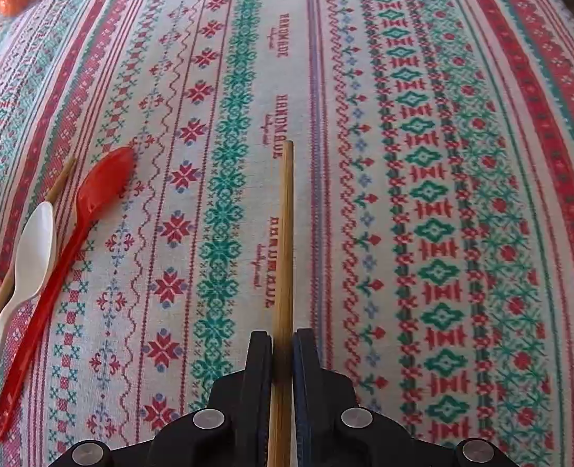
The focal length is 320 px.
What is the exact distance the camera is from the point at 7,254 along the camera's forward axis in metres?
0.199

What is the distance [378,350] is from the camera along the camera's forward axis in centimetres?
14.1

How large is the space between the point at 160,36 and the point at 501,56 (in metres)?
0.226

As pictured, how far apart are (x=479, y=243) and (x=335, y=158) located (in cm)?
7.6

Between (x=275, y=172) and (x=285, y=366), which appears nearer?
(x=285, y=366)

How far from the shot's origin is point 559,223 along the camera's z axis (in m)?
0.141

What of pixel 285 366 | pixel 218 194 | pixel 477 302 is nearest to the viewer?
pixel 285 366

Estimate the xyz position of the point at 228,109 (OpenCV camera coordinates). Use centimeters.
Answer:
(-3.2, -6.8, 20.2)

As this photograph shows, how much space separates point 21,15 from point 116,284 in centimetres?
40.1

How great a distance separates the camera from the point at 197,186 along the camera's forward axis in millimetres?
187

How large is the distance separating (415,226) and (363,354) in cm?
5.7

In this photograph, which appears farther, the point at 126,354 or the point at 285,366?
the point at 126,354

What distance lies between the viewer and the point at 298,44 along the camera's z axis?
0.692ft

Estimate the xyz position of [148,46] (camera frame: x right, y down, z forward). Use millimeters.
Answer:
(-98, -133, 240)

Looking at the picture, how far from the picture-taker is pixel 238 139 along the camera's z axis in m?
0.193

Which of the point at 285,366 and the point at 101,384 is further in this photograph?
the point at 101,384

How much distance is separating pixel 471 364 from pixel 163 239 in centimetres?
14.7

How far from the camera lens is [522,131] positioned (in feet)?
0.531

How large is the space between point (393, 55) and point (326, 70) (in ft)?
0.129

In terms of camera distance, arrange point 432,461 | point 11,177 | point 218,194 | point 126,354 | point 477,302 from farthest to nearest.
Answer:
point 11,177 → point 218,194 → point 126,354 → point 477,302 → point 432,461

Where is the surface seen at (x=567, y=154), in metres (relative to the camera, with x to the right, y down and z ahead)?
(0.138, -0.039, 0.151)

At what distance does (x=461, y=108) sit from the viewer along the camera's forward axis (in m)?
0.174

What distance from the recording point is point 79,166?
8.28 inches
